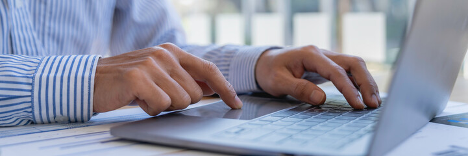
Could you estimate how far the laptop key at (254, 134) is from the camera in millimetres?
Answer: Looks like 570 mm.
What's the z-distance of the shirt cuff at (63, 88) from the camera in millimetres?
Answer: Looks like 697 mm.
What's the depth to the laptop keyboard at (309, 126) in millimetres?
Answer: The depth is 598 mm.
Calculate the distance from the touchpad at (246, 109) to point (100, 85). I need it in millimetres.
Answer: Around 156 mm, point to point.
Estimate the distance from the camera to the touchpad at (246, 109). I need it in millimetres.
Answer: Estimated at 721 mm.
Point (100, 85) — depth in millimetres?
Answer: That's 694 mm.
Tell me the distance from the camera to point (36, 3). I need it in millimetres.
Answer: That's 982 mm.
